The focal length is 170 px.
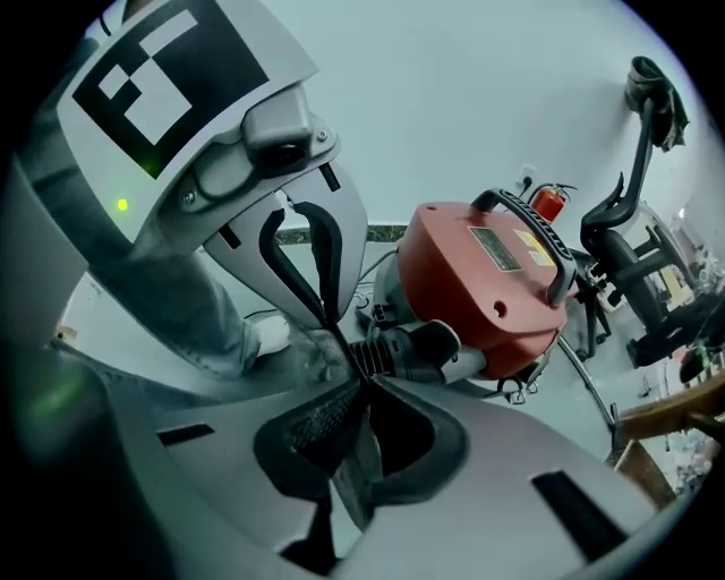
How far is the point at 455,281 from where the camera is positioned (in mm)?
135

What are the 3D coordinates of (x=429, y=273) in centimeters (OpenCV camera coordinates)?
(6.3, -1.7, 15.9)

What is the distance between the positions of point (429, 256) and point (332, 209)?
0.333ft

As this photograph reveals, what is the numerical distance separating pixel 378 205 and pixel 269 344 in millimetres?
656

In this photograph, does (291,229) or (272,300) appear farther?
(291,229)

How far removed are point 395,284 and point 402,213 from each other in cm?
58.6

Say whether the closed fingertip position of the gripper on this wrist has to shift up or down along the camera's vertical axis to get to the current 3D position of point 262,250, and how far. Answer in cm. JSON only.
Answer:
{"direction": "up", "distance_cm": 7.8}

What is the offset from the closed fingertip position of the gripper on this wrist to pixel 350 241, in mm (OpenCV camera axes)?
(-3, -88, 11)

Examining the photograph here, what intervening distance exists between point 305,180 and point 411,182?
2.130 ft

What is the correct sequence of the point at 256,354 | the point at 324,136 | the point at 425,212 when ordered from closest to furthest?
the point at 324,136 < the point at 425,212 < the point at 256,354

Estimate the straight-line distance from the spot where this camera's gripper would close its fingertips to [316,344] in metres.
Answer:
0.045

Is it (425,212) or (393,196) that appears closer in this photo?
(425,212)

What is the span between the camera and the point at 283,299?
113mm

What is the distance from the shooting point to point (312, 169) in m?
0.085

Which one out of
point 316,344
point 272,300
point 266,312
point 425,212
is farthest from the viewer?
point 266,312

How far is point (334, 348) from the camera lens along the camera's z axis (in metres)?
0.129

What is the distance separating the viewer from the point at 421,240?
16.6 cm

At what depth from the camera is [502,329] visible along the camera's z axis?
0.363 ft

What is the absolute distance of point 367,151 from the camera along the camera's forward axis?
49.4 cm

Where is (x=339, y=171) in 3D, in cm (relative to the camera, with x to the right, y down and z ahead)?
(-1.6, -7.4, 9.3)

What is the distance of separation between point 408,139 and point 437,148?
111mm

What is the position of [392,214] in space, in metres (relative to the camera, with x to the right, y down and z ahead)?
(0.123, -0.336, 0.706)

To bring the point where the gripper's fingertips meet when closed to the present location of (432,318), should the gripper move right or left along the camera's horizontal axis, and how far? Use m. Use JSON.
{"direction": "right", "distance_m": 0.075}

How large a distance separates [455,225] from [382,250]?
615mm

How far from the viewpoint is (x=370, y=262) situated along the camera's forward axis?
73.3 cm

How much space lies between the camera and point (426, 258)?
0.161 metres

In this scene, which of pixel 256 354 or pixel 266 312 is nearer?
pixel 256 354
